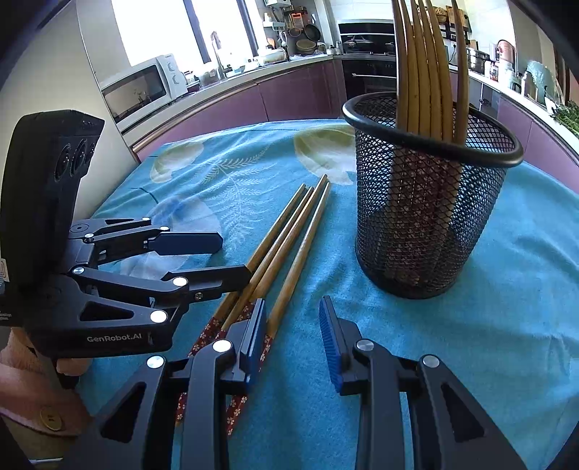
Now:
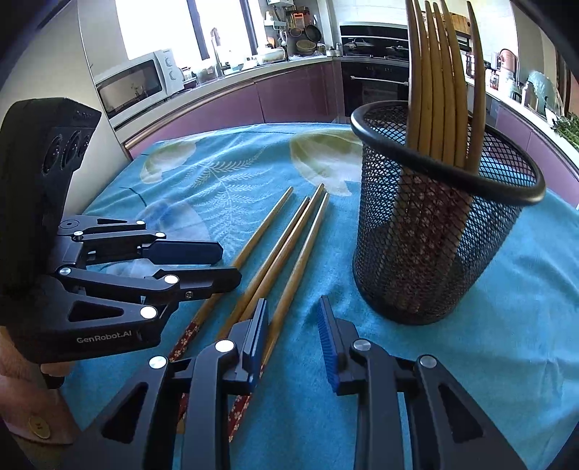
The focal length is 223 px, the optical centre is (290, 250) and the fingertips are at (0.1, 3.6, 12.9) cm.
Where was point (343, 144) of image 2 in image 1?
[345, 138]
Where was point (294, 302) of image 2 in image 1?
[300, 281]
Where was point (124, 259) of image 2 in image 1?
[134, 254]
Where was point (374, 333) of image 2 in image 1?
[377, 306]
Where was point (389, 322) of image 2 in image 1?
[391, 296]
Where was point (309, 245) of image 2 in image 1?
[313, 230]
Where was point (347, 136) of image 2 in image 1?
[348, 130]
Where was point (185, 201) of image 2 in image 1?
[196, 197]
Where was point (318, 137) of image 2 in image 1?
[320, 133]
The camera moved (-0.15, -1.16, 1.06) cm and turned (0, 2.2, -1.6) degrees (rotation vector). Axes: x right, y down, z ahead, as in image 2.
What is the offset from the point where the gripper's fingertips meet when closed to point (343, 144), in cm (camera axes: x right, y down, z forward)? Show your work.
Match in image 1: (345, 138)
Lens distortion: too large to triangulate
Depth by eye ~ 23.2 cm
Right of the camera ~ 6.2 cm
Down from the camera ~ -12.3 cm
Offset = (right, down, depth) - fingertips = (6.2, -12.3, 23.2) - (0.1, 3.6, 12.9) = (6.1, -15.9, 10.3) cm
Would closing now pinch that exact spot? no
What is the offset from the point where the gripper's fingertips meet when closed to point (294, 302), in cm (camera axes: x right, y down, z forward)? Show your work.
Match in image 1: (300, 281)
Lens distortion: small
Corrected for the turn = (300, 281) rotated by (0, -2.2, 1.6) degrees = (291, 281)
Disparity in y = 281 - 302 = -21 px
Pixels from centre = 281 - 250 = 31 px
Depth = (focal length * move down - pixels from centre * move ahead) / disparity = (223 * (-1.16) - 31 * 1.06) / (-21) = (-258.68 - 32.86) / (-21) = -291.54 / (-21) = 13.9 cm
Right of the camera = (x - centre x) * depth / focal length = (294 - 290) * 13.9 / 223 = 0.2 cm
Down from the camera = (y - centre y) * depth / focal length = (302 - 250) * 13.9 / 223 = 3.2 cm
Offset = (right, down, depth) - fingertips = (0.2, 3.2, 13.9) - (0.1, 3.6, 12.9) = (0.1, -0.4, 1.0) cm
Would closing now pinch that exact spot? maybe
